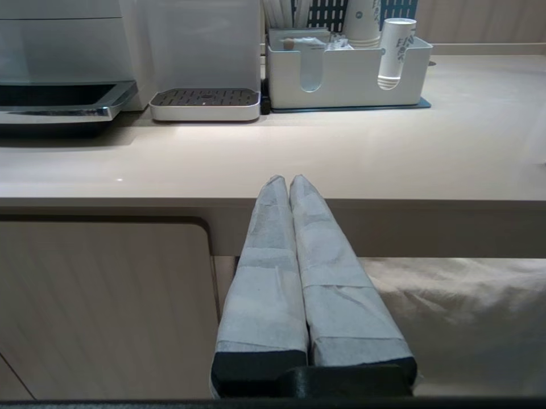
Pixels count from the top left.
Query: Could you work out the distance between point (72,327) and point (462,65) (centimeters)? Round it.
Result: About 102 cm, straight-line.
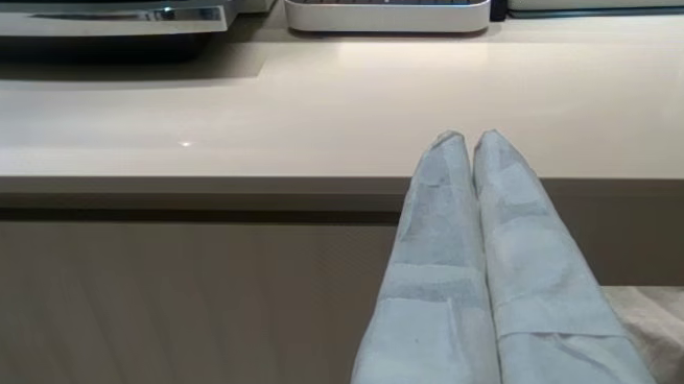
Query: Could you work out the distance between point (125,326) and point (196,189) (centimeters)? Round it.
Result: About 15 cm, straight-line.
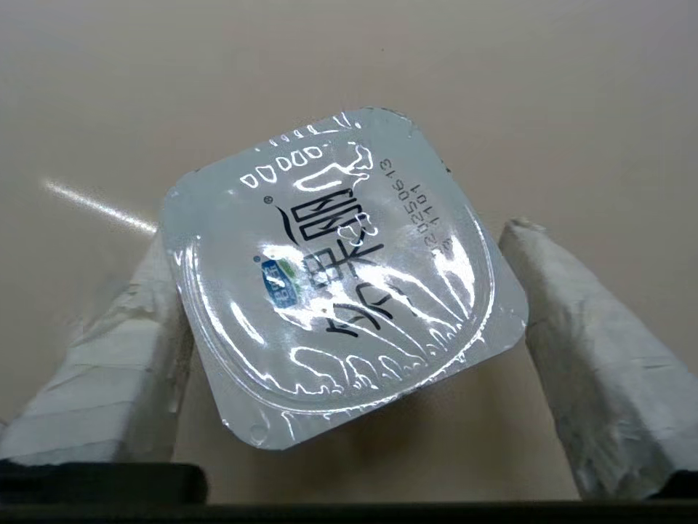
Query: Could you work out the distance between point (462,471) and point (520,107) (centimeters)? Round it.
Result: About 14 cm, straight-line.
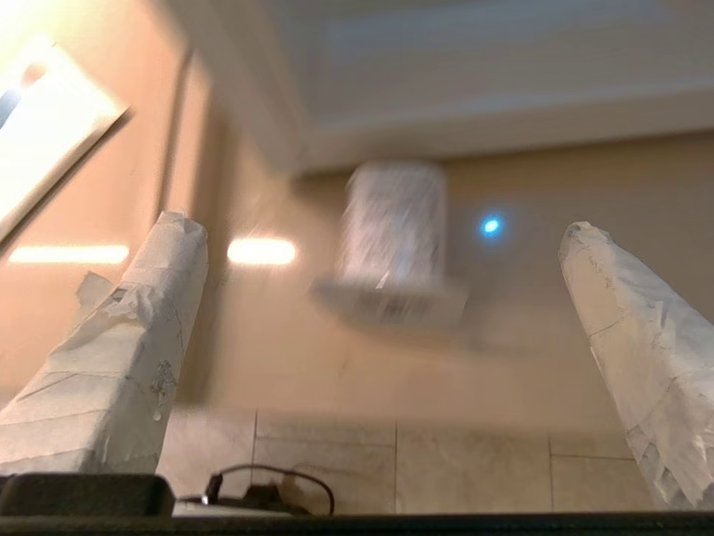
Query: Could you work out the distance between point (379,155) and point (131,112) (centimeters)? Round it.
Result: About 16 cm, straight-line.
